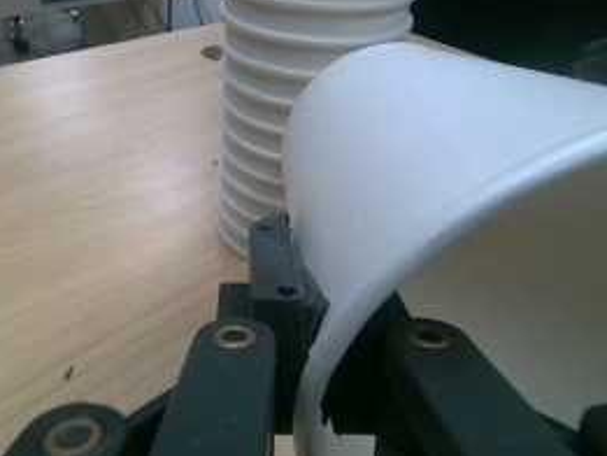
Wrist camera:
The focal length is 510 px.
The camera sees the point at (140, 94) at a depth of 43 cm.
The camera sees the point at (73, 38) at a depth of 201 cm.
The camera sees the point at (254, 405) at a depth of 6 cm.
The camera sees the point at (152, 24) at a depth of 167 cm.
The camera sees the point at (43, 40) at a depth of 195 cm.
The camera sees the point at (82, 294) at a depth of 24 cm.
